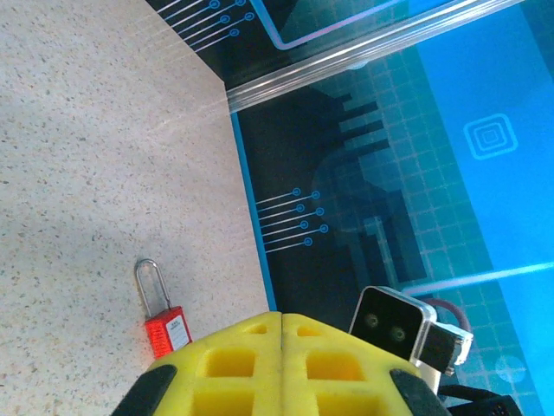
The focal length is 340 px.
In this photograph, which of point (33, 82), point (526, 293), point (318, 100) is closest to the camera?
point (33, 82)

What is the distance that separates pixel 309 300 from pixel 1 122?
0.57 metres

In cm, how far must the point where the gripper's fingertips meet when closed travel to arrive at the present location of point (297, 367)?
3.1

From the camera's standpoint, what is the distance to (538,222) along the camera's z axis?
577mm

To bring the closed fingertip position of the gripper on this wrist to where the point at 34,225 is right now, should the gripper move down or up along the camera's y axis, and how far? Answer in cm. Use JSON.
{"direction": "up", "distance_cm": 2.1}

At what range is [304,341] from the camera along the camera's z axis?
0.238ft

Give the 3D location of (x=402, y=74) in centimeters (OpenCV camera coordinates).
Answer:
(25.9, -27.6, 69.3)

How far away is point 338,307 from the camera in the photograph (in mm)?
667

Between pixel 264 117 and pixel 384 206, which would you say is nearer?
pixel 384 206

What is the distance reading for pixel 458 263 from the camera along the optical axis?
0.61 meters

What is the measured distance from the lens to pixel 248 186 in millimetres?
752

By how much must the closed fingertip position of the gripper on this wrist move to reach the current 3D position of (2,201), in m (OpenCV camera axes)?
(-0.194, -0.038, 0.141)

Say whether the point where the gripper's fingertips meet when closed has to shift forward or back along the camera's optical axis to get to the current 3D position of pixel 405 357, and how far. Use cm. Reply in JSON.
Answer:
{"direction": "forward", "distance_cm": 10.0}

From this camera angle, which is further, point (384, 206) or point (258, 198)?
point (258, 198)

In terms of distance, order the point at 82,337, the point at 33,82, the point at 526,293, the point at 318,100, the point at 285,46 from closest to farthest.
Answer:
the point at 82,337, the point at 33,82, the point at 526,293, the point at 285,46, the point at 318,100

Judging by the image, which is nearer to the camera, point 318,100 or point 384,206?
point 384,206

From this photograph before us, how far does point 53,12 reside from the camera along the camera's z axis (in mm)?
326

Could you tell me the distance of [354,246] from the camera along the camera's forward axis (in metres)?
0.68

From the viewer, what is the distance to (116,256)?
0.32m

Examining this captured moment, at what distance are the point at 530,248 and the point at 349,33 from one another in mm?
525

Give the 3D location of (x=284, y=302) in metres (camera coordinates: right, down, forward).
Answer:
(0.015, 0.197, 0.702)

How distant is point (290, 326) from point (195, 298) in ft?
1.21

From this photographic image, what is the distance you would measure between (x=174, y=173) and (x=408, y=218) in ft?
1.45

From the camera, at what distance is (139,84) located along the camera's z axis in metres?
0.43

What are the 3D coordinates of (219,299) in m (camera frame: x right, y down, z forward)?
(-0.082, 0.131, 0.479)

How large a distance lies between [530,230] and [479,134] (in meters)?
0.19

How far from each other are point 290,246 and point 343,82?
373 mm
